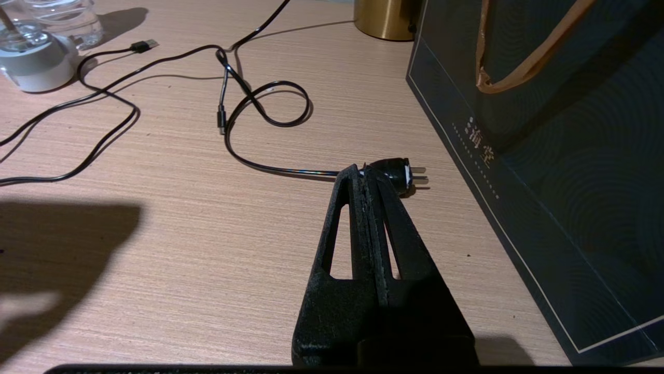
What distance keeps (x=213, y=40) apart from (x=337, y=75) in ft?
0.63

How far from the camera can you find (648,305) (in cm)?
16.0

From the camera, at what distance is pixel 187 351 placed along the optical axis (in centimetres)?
21.3

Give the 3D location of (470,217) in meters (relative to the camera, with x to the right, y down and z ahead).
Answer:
(0.120, 0.025, 0.288)

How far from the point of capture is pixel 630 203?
16.1 centimetres

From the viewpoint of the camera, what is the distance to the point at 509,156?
0.803 feet

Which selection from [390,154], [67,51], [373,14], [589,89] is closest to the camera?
[589,89]

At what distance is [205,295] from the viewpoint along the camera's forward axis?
237mm

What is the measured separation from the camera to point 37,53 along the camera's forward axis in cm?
35.5

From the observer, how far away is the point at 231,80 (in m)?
0.41

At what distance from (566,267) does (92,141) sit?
424 mm

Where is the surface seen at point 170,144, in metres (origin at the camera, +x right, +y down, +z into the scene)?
(-0.164, -0.045, 0.334)

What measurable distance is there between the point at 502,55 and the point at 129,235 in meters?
0.32

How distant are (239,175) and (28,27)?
0.960ft

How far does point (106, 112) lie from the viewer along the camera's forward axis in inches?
14.37

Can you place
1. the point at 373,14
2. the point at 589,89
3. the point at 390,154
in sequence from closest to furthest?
1. the point at 589,89
2. the point at 390,154
3. the point at 373,14

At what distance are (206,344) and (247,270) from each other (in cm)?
5.5

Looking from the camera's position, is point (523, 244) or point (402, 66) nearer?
point (523, 244)

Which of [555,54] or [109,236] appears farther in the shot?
[109,236]

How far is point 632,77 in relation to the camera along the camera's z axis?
15.2 cm

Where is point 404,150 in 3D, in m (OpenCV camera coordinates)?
(0.072, -0.039, 0.336)

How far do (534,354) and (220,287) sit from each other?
8.65 inches

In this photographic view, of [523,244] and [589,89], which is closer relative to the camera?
[589,89]
